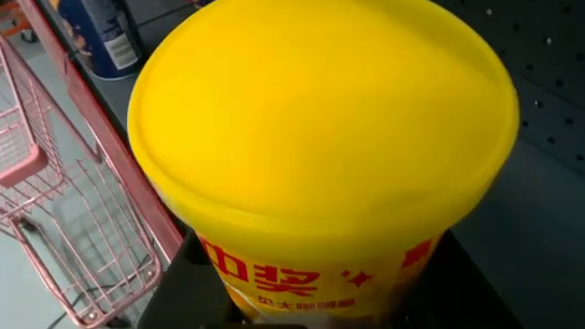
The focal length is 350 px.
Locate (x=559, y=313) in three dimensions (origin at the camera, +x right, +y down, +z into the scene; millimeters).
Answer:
(181, 101, 244)

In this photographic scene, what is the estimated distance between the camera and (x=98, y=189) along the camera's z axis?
132.2 centimetres

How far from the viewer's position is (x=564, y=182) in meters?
0.295

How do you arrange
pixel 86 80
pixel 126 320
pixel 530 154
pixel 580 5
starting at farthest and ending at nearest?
1. pixel 126 320
2. pixel 86 80
3. pixel 530 154
4. pixel 580 5

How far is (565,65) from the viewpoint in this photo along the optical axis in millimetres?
271

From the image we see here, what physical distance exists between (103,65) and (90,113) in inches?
2.13

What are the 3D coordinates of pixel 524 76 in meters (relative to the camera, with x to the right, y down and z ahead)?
(0.191, -0.072, 0.298)

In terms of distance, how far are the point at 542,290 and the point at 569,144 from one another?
4.93 inches

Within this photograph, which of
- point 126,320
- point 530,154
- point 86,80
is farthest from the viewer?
point 126,320

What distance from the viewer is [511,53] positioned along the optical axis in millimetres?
296

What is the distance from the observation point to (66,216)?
4.198 feet

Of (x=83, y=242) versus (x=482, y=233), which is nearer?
(x=482, y=233)

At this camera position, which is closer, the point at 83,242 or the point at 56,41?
the point at 56,41

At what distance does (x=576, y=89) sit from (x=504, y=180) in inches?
3.26

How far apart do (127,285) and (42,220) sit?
467mm

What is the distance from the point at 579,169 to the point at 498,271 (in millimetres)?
119

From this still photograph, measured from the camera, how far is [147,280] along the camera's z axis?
3.565 feet

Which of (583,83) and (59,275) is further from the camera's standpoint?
(59,275)

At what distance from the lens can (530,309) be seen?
24.8cm

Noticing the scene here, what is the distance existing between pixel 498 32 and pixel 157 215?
321 mm

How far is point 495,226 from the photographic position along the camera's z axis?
281 mm

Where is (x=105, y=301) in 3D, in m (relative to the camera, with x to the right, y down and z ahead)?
(-0.593, 0.437, 1.095)

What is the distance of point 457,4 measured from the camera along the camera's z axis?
1.019 ft
